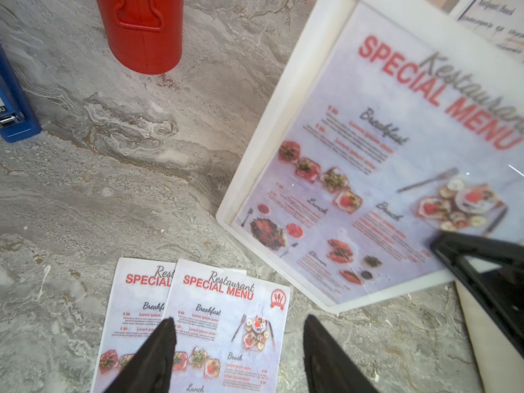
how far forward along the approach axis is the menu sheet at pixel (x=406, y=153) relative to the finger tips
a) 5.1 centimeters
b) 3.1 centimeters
a)
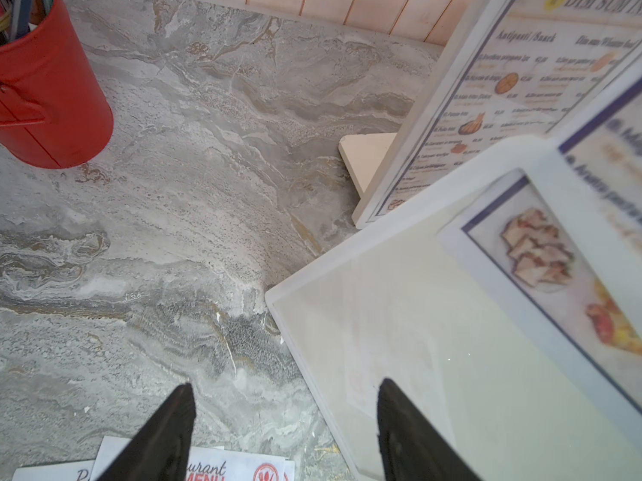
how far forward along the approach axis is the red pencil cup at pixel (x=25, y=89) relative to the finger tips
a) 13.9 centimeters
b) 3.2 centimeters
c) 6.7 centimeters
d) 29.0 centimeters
a)
